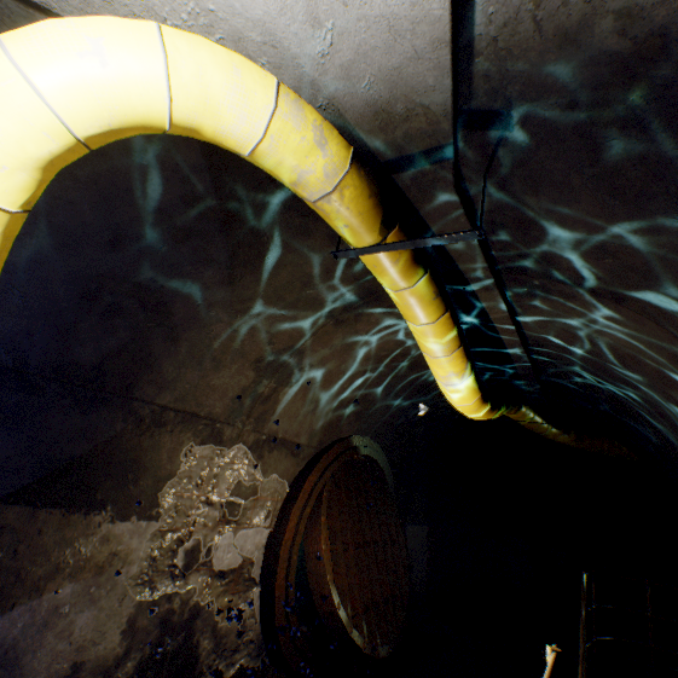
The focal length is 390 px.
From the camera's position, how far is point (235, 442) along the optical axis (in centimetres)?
425

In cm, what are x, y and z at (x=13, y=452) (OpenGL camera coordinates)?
(-234, -82, -292)

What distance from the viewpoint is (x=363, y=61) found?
1767 millimetres

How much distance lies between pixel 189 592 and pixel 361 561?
240cm

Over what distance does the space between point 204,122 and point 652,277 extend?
2581 millimetres

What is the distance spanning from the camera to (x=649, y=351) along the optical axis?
298 cm

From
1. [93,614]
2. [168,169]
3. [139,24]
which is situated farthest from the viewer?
[93,614]

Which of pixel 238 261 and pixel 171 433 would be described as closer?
pixel 238 261

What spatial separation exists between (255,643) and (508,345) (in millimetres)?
4554

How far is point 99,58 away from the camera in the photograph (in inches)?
58.1

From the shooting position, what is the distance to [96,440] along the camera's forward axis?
3213 millimetres

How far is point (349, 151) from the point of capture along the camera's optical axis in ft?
7.13

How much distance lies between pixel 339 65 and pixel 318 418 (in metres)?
4.13

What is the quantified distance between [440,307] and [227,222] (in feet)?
5.92

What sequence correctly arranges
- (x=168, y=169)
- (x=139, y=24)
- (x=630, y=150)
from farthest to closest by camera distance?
(x=168, y=169) → (x=630, y=150) → (x=139, y=24)

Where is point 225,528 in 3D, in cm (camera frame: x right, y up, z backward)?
(-120, -202, -422)

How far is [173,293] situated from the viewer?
10.7 feet

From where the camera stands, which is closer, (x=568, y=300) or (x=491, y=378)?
(x=568, y=300)

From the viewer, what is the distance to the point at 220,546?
4.17 m

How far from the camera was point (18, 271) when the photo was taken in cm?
283

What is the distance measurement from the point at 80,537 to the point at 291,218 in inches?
117

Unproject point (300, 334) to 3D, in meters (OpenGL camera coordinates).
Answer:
(-0.41, 0.05, -4.18)

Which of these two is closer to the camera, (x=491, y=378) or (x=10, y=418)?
(x=10, y=418)
